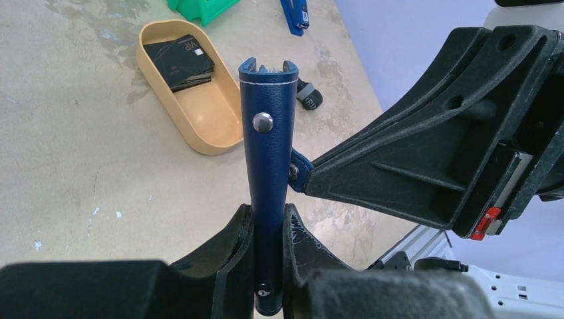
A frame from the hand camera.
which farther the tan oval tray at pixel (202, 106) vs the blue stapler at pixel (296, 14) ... blue stapler
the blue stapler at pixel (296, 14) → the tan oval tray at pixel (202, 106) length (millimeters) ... 316
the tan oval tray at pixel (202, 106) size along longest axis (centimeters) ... 19.1
